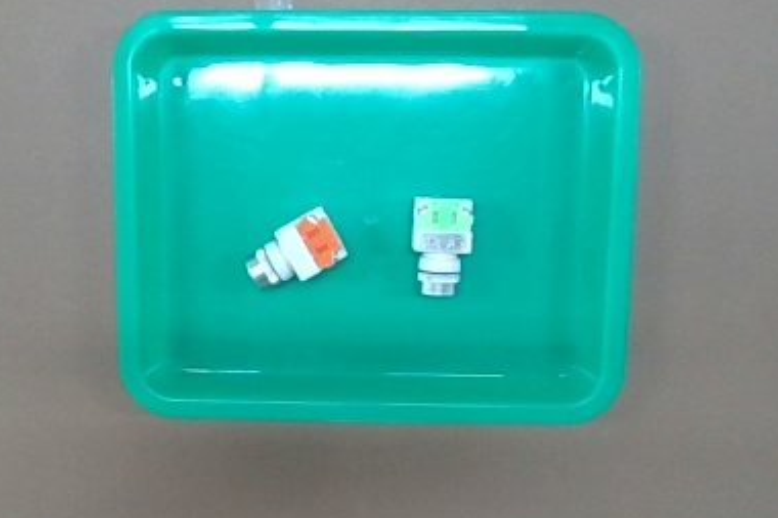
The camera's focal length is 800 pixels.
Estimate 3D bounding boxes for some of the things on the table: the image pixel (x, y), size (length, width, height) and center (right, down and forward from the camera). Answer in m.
- green plastic tray: [228, 125]; [0.325, 0.263, 0.031]; [-0.010, -0.026, 0.521] m

